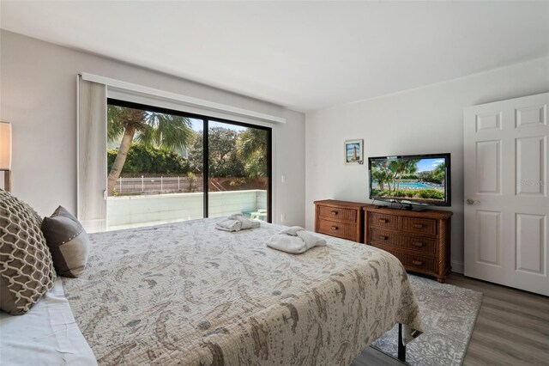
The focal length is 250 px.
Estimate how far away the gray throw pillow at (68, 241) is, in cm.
121.8
